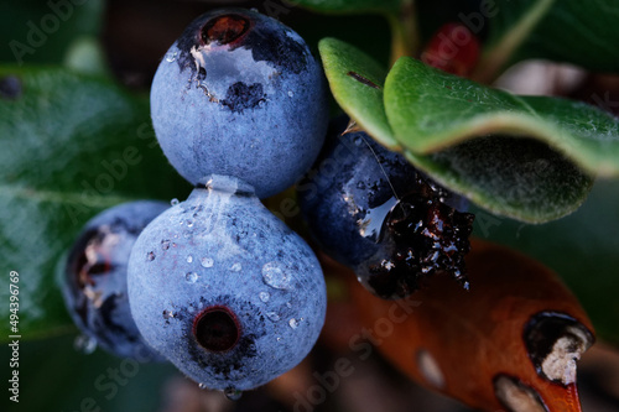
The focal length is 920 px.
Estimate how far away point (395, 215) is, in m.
0.048
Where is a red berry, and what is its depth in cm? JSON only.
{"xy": [452, 50], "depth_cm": 6.9}
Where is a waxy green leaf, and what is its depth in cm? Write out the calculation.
Position in the image: (473, 162)
Edge pixels: (327, 73), (589, 184)
Size in pixels = sqrt((589 - 327)**2 + (184 - 73)**2) = 285 px
Real size ~ 1.3 cm
Distance = focal length * real size / size in pixels = 920 * 1.3 / 285 = 4.2 cm
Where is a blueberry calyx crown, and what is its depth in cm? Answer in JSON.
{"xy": [421, 243], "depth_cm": 4.7}
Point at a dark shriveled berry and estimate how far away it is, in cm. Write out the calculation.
Position in the image: (383, 215)
Edge pixels: (317, 162), (467, 283)
Size in pixels = sqrt((467 - 317)**2 + (283 - 162)**2) = 193 px
Real size ~ 1.0 cm
Distance = focal length * real size / size in pixels = 920 * 1.0 / 193 = 4.8 cm
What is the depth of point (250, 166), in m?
0.047
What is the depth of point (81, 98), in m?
0.065
